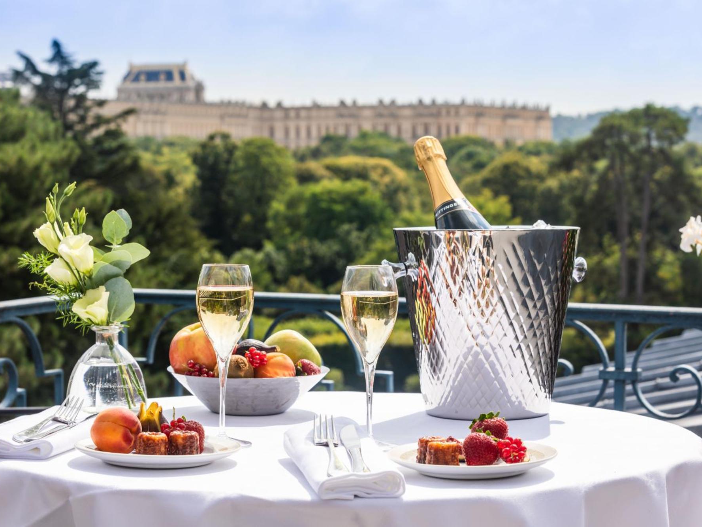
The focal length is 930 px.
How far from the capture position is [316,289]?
47876 mm

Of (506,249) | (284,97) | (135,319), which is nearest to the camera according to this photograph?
(506,249)

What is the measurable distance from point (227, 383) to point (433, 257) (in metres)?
0.41

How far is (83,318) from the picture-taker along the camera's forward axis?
1423 mm

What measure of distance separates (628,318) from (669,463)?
4.74ft

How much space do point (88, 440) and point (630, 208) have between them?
1712 inches

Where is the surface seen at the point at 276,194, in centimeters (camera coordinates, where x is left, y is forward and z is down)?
(423, 5303, -391)

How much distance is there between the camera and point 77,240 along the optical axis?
4.61 ft

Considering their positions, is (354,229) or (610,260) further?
(354,229)

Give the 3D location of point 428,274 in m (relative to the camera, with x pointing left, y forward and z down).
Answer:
(-0.12, 1.47, 0.02)

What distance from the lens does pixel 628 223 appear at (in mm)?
42461

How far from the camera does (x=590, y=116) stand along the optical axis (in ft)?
171

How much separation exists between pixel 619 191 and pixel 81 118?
25.0 metres

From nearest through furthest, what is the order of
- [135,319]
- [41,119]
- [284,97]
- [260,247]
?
[135,319] < [41,119] < [260,247] < [284,97]

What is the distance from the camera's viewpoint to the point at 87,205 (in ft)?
69.6

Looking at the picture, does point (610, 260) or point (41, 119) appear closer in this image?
point (41, 119)

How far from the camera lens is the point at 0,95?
940 inches

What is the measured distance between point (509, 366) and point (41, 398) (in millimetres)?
20507

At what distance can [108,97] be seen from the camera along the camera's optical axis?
32.4m

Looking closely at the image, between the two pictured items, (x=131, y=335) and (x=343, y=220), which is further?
(x=343, y=220)

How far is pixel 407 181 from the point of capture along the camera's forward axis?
58.7 meters

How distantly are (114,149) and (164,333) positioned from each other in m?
8.27

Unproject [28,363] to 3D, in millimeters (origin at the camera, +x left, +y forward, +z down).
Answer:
(6347, 18332, 1958)
